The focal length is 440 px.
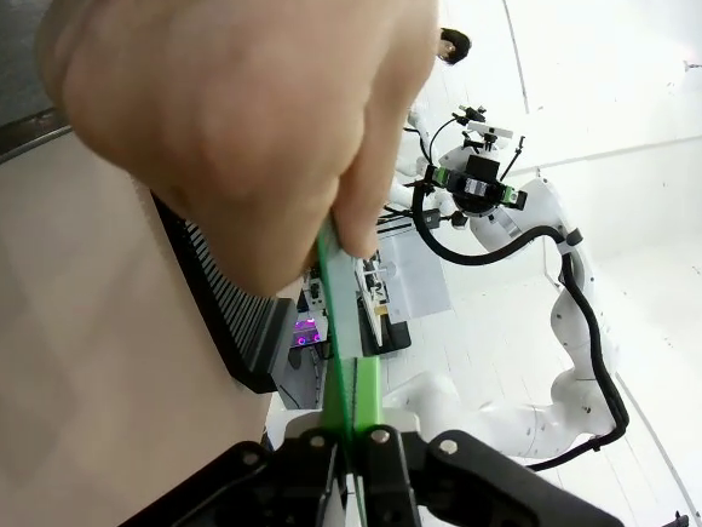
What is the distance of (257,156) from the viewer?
8.2 centimetres

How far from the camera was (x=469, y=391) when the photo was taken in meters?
3.499

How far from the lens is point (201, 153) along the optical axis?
81 millimetres

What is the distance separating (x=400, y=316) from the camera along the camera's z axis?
2.607 m

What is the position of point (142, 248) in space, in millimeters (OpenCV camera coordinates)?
(-187, -13, 362)

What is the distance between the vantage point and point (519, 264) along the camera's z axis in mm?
4640

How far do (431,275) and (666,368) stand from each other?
2.329m

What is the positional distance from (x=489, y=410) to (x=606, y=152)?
167.79 inches

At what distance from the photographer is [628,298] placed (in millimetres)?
3804

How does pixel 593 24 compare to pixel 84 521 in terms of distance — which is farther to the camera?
pixel 593 24

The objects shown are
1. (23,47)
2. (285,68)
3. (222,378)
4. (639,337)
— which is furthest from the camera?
(639,337)

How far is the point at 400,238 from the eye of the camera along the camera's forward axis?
99.99 inches

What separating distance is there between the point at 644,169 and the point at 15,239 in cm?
521.4

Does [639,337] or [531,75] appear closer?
[639,337]

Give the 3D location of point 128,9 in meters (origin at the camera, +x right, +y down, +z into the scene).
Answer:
(-0.050, -0.057, 0.078)

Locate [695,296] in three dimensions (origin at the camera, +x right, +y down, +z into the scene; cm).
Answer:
(351.7, 33.3, 349.0)

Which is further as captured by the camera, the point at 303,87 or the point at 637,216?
the point at 637,216

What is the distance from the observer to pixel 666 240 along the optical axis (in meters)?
4.352

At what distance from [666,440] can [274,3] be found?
3.472m

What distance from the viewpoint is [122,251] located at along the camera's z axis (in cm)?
33.2

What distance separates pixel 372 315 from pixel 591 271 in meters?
1.940

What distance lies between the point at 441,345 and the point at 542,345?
97.6 centimetres

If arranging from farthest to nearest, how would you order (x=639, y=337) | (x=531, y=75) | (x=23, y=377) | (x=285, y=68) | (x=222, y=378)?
(x=531, y=75)
(x=639, y=337)
(x=222, y=378)
(x=23, y=377)
(x=285, y=68)
